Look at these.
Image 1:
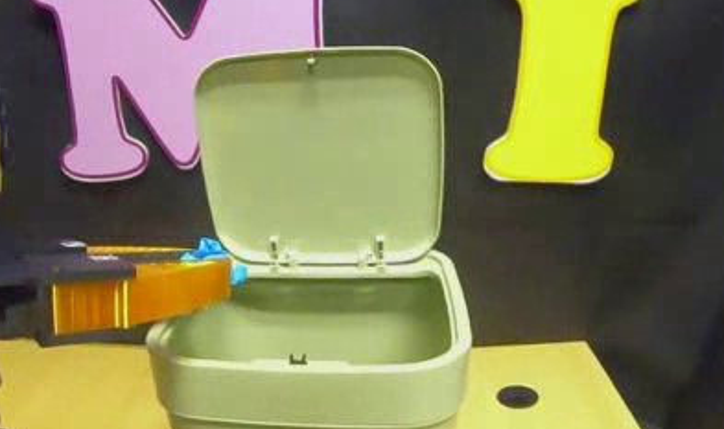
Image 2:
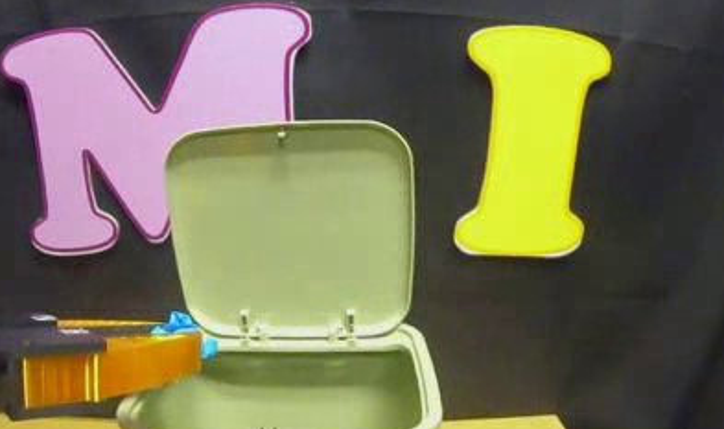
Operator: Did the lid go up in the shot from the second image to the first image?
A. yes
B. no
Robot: A. yes
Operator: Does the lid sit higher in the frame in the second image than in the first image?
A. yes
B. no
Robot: B. no
